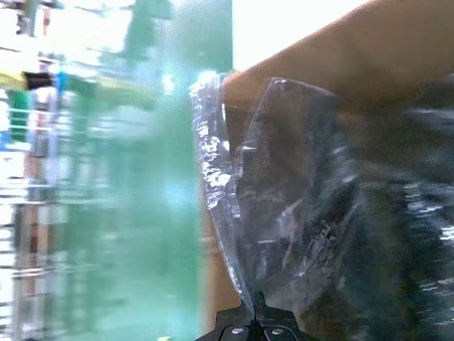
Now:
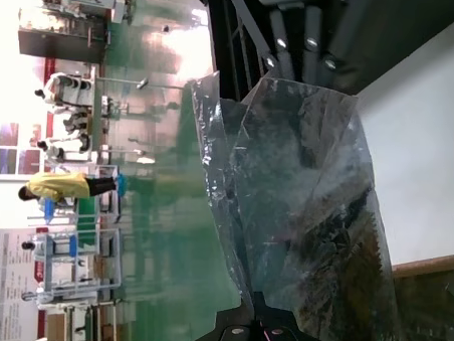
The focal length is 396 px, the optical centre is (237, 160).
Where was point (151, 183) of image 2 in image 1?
[94, 86]
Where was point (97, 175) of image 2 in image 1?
[36, 70]
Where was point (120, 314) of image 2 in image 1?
[50, 215]
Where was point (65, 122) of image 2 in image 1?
out of view
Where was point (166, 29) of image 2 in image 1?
out of view
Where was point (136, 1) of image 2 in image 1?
out of view
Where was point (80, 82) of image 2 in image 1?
out of view
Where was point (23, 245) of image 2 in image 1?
out of view
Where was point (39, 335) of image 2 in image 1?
out of view
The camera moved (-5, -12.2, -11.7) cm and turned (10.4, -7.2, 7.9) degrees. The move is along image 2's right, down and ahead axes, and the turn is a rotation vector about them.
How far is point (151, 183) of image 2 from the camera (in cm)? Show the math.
In image 1: (94, 86)
Lens distortion: small
Corrected for the turn = (94, 86) rotated by (-10.4, 7.2, -7.9) degrees = (146, 176)
Parallax in y = 176 − 183 = -7 px, too small to triangulate
Estimated depth ≈ 484.7 cm
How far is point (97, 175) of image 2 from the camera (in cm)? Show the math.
In image 1: (36, 70)
Lens distortion: small
Corrected for the turn = (36, 70) rotated by (-10.4, 7.2, -7.9) degrees = (93, 169)
Parallax in y = 169 − 175 = -6 px, too small to triangulate
Estimated depth ≈ 628.3 cm
